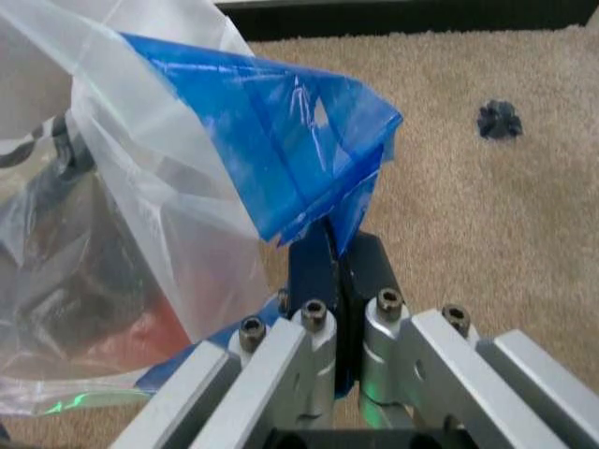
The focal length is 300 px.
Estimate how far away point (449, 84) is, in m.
0.450
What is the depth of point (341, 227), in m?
0.117
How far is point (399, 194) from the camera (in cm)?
39.3
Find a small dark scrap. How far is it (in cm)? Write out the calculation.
Pixel: (498, 120)
Endpoints: (476, 122), (518, 117)
Size in pixels = √((518 − 476)² + (122 − 117)²) = 42 px
Real size ≈ 5.6 cm
Depth = focal length × real size / size in pixels = 300 × 5.6 / 42 = 40.0 cm
